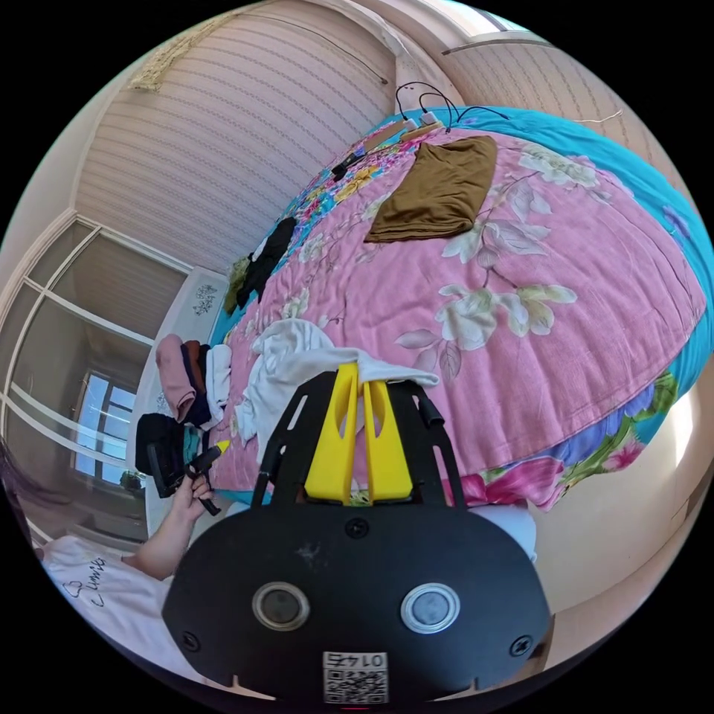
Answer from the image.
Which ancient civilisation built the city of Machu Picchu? The Inca civilisation
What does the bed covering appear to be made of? It appears to be made of soft woven fabric.
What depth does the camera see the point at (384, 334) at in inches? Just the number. 10.4
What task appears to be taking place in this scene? Someone appears to be folding and sorting clothes using hand-held grippers.
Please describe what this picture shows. A fisheye view shows a black gripper with yellow fingers at a bed with a pink floral cover, on which clothes lie both spread out and in folded stacks, while a person in a white shirt holds another tool with a yellow tip at the left.
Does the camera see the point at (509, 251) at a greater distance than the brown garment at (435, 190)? Nope
